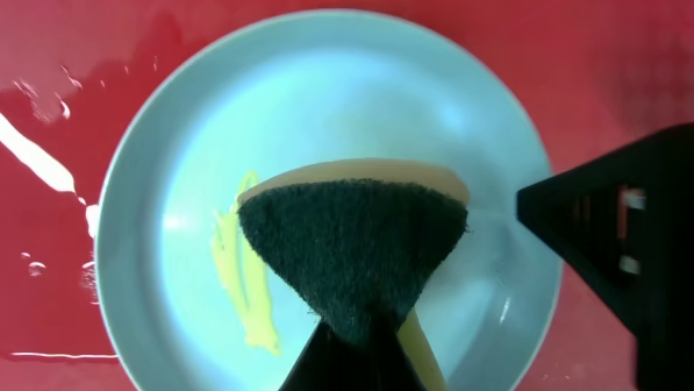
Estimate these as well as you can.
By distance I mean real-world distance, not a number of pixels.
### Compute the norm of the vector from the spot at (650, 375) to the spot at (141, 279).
17.1 cm

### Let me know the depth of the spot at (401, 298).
8.1 cm

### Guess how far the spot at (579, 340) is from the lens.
18.7 cm

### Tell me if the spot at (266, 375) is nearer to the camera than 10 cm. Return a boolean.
false

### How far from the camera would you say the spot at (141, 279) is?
15.3 cm

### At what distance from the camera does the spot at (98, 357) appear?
15.2 cm

